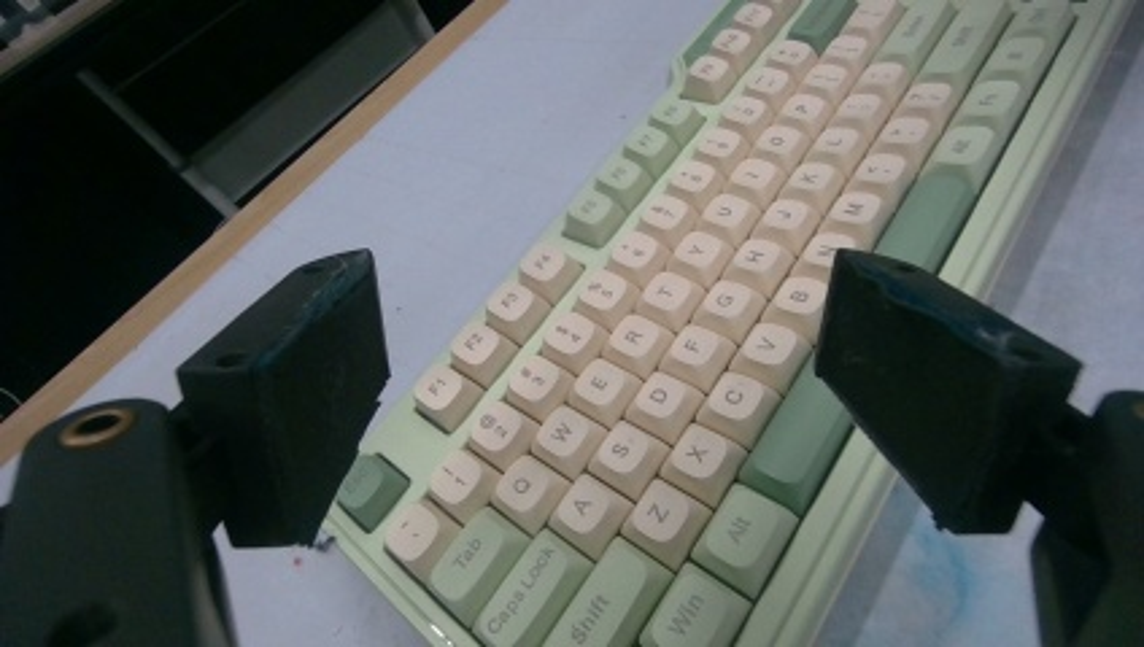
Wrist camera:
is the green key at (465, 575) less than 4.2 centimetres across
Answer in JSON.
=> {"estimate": true}
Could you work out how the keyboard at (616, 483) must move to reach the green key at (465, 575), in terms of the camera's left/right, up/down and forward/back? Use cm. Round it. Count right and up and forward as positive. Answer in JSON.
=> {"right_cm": -4, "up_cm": -2, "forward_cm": 0}
